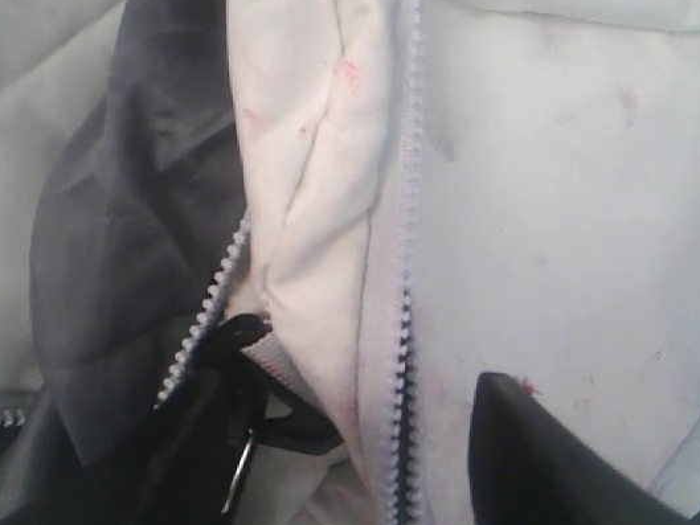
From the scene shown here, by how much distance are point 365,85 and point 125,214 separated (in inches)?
2.08

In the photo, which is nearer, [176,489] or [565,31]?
[176,489]

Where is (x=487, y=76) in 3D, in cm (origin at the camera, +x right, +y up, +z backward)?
(4.5, 6.1, -21.0)

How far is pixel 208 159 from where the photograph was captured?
5.35 inches

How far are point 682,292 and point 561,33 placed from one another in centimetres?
14.5

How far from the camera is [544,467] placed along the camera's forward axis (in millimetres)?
86

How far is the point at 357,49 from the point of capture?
0.397 feet

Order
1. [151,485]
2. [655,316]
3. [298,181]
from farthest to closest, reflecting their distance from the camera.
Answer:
[655,316] > [298,181] > [151,485]

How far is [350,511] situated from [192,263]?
0.292 feet

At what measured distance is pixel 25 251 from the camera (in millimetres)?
160

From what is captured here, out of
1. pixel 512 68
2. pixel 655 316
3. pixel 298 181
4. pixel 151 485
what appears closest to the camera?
pixel 151 485

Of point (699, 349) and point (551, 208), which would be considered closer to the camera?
point (551, 208)

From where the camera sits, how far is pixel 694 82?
0.836 ft

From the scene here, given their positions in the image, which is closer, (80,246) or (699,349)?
(80,246)

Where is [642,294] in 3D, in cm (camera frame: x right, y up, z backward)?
(12.3, -1.3, -27.8)

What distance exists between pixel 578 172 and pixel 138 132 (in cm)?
16.8

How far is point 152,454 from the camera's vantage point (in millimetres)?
85

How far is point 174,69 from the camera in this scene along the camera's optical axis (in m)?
0.132

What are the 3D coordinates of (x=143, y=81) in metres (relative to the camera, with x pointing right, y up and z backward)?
(-0.041, 0.036, -0.129)

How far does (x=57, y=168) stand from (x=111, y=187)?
0.93 inches

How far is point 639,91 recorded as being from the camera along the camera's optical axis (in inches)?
9.55

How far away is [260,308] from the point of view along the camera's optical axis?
0.147 meters

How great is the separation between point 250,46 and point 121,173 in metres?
0.035
